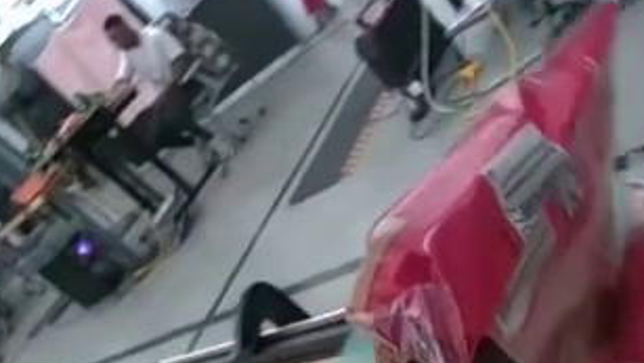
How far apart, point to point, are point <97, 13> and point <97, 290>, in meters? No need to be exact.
2.1m
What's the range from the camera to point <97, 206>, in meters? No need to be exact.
5.4m
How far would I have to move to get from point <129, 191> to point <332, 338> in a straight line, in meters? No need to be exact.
5.3m
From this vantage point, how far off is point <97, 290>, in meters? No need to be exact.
5.3m
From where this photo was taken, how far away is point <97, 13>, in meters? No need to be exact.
5.6m
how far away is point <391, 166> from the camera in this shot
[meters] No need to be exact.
3.6m
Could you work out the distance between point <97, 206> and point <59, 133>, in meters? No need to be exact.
0.6m
